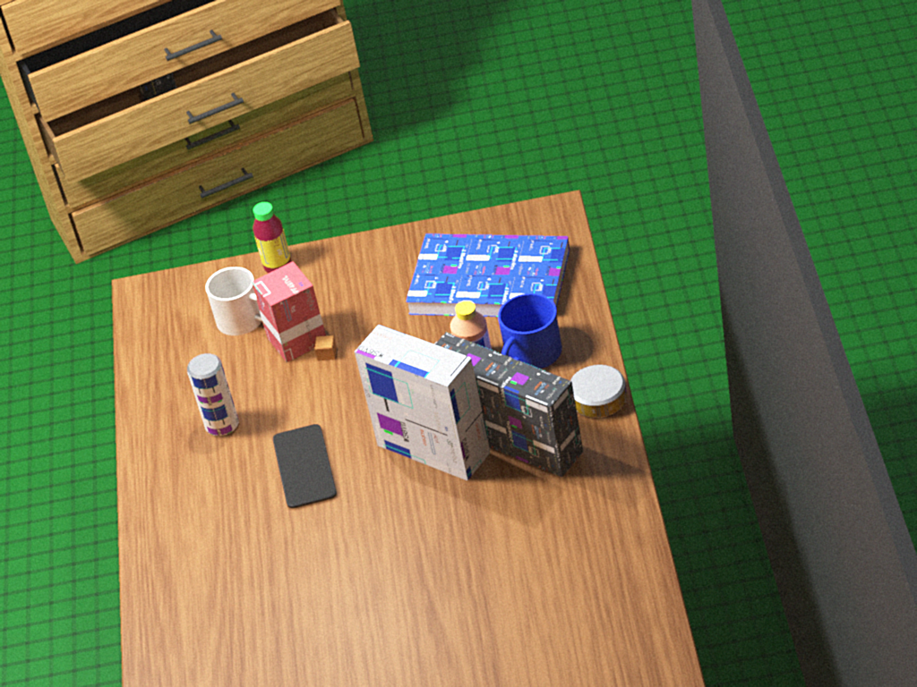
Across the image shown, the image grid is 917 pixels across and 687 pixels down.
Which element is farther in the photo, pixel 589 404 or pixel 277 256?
pixel 277 256

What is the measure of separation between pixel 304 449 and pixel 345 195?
1556 mm

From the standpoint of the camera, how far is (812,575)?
3621 millimetres

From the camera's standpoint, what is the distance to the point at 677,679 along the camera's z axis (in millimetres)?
3228

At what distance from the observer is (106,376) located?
481.3 centimetres

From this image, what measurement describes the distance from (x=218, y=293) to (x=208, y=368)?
0.285 m

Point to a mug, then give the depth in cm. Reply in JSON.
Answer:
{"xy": [234, 301], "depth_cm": 379.6}

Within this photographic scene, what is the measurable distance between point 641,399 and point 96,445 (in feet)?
3.499

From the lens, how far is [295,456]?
3.622 meters

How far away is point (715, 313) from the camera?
468.8 cm

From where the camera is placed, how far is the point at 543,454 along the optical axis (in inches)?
138.30

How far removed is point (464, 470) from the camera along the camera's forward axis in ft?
11.583

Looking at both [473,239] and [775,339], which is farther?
[473,239]

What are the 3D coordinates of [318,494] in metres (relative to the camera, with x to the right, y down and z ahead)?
(-0.208, 0.224, 3.559)

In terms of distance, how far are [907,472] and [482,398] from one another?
1131mm

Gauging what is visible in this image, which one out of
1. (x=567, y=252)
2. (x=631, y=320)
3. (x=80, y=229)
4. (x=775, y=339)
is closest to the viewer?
(x=775, y=339)

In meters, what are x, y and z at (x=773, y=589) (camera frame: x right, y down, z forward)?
(0.548, 0.430, 4.172)

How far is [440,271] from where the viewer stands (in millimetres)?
3844
